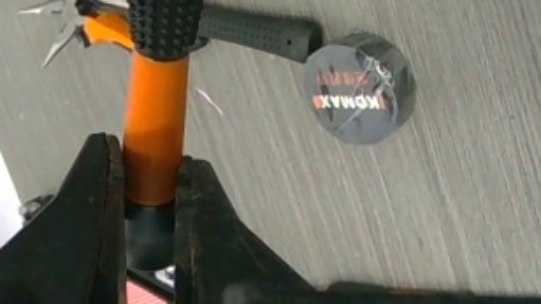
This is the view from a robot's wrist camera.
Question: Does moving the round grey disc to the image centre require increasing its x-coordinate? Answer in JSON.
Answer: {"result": "no"}

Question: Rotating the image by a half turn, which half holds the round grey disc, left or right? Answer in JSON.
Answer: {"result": "left"}

